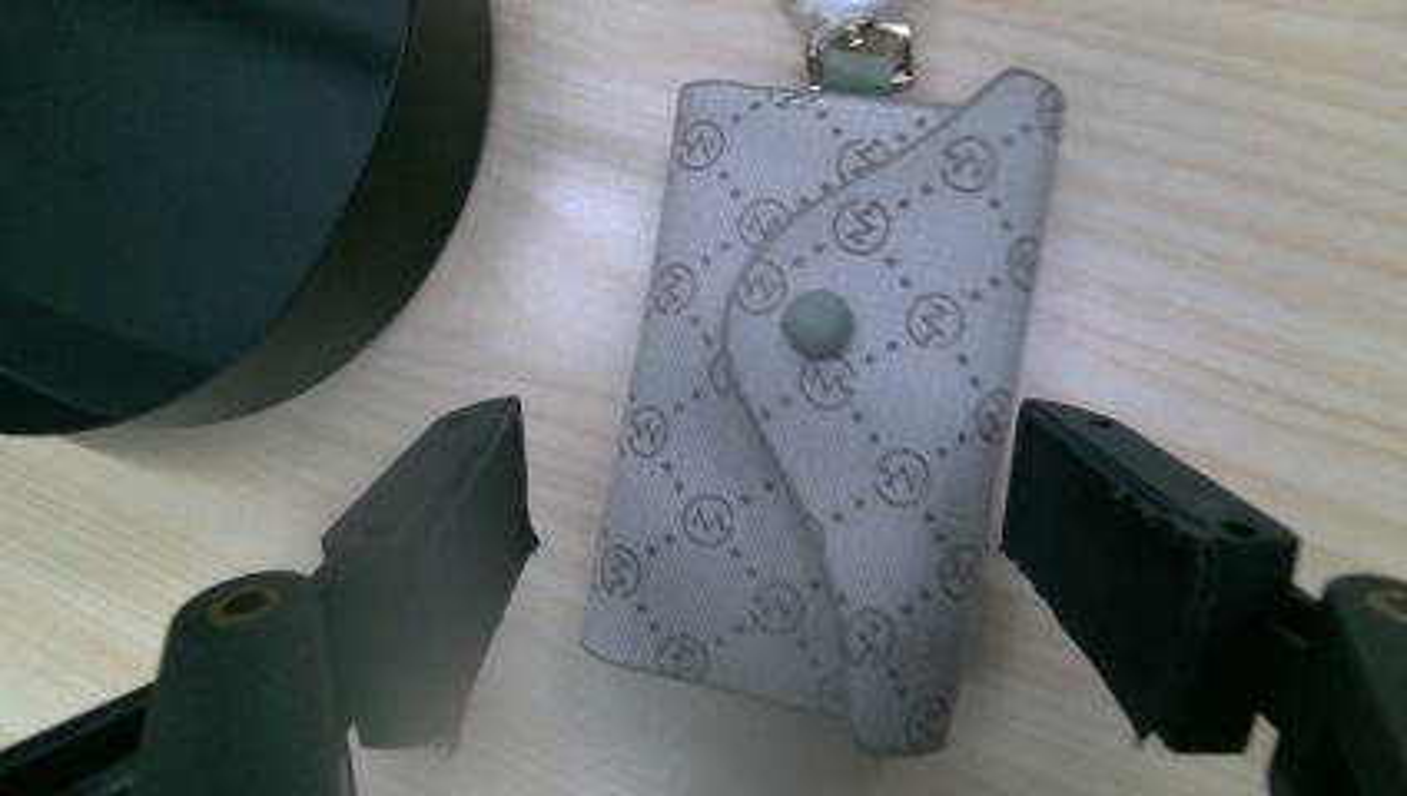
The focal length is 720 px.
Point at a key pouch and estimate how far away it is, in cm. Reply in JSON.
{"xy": [831, 412], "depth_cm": 10.9}
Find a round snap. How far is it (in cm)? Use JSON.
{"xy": [817, 326], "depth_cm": 10.7}
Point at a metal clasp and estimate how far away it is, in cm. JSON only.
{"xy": [861, 51], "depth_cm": 12.7}
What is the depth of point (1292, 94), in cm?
12.4
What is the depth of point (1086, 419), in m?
0.088
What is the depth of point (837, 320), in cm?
10.7
